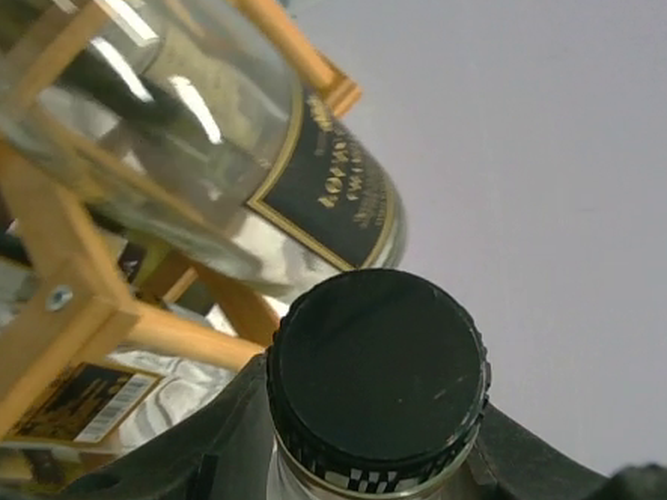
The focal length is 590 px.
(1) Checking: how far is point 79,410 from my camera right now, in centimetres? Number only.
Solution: 23.9
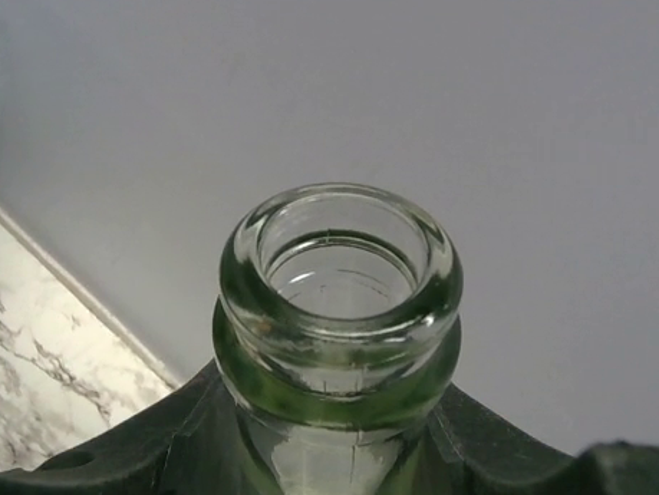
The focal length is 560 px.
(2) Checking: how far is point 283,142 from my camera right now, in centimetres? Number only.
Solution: 48.9
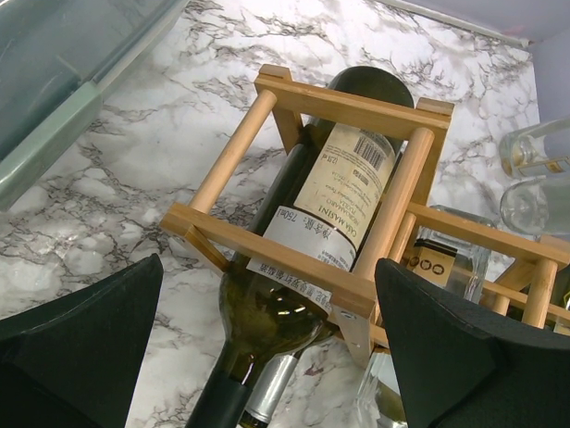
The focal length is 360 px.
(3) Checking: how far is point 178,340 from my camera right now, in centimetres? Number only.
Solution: 35.4
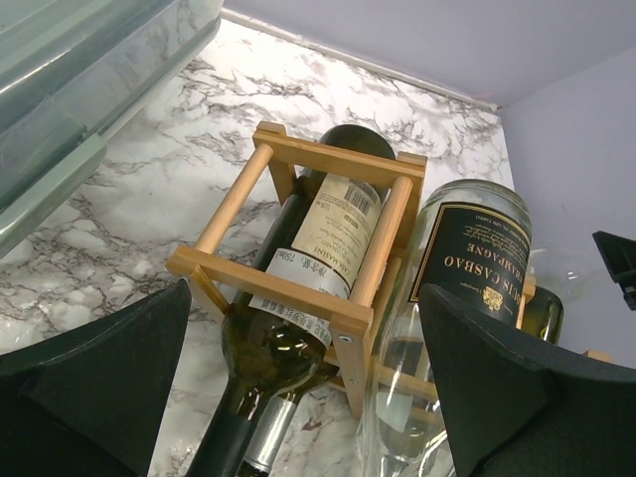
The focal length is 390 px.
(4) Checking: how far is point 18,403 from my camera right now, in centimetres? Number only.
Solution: 6.7
